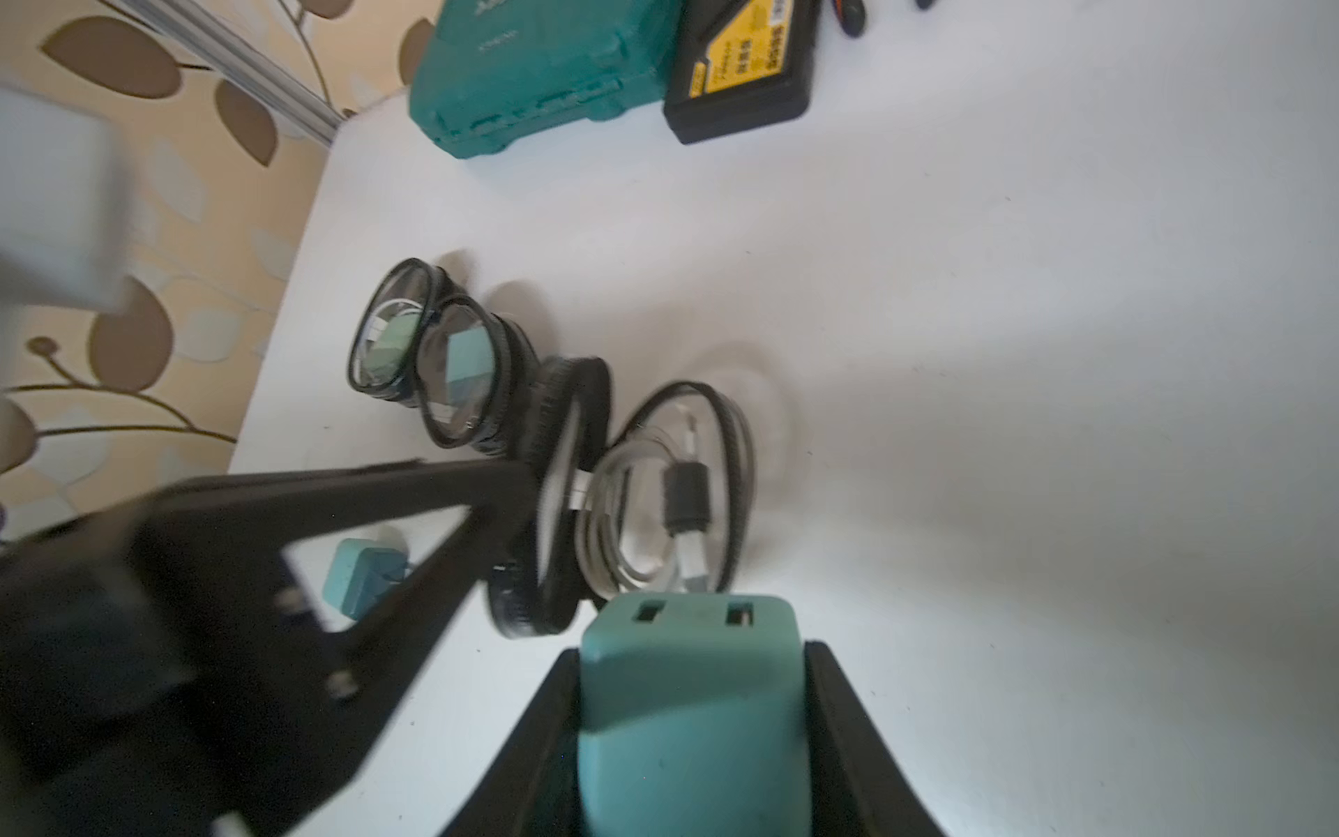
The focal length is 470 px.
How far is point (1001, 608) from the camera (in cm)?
17.4
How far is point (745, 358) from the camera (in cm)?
24.9
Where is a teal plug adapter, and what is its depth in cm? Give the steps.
Location: (692, 697)
Endpoints: (579, 714), (807, 714)
Apparent size = 807 - 579 = 228 px
Real size ≈ 3.8 cm
Distance from the camera = focal length * real size / apparent size = 470 * 3.8 / 228 = 7.8 cm
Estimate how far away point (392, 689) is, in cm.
12.2
